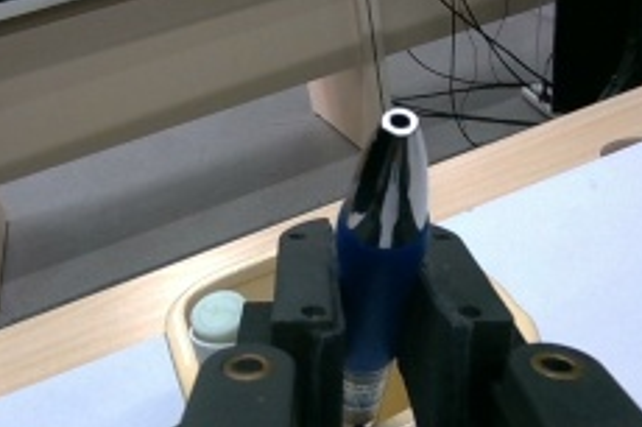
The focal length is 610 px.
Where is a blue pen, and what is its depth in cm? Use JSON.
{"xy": [383, 221], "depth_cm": 8.4}
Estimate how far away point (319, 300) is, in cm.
8.2
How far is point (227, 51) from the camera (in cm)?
151.3
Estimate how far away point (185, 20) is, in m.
1.439
